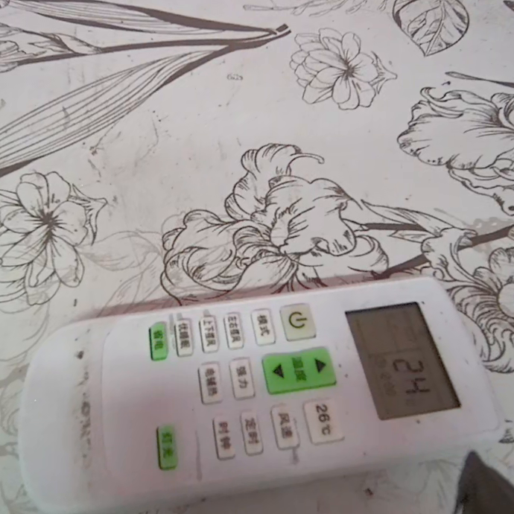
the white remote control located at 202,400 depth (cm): 15
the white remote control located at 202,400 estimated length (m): 0.15
